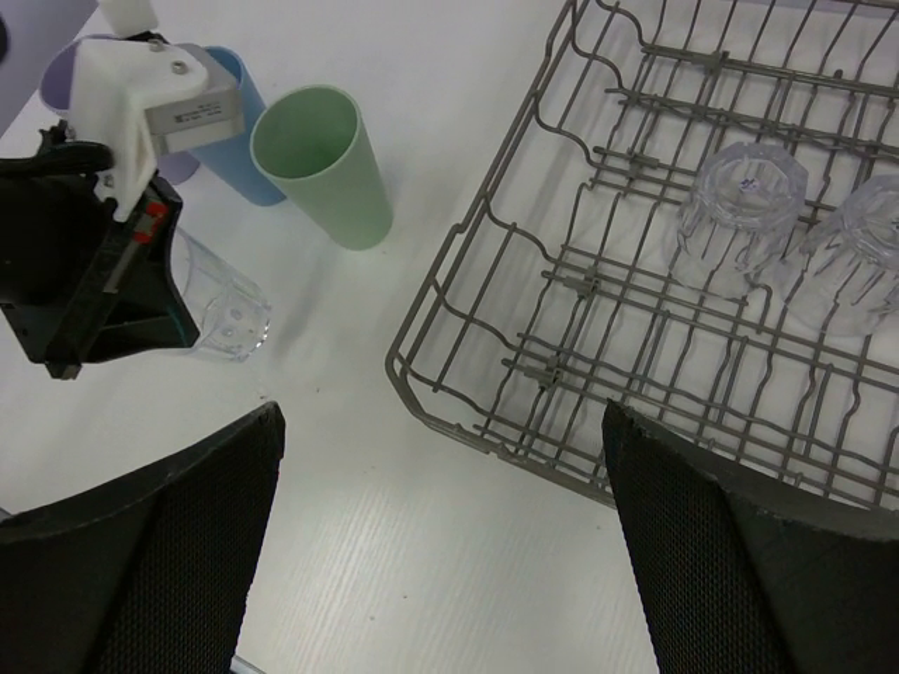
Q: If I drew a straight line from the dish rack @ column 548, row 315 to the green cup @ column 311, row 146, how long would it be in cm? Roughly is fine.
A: 24 cm.
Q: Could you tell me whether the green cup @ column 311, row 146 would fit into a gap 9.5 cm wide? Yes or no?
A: Yes.
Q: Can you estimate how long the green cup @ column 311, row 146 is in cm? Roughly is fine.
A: 13 cm.
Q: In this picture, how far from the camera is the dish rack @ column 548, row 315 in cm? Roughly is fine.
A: 45 cm.
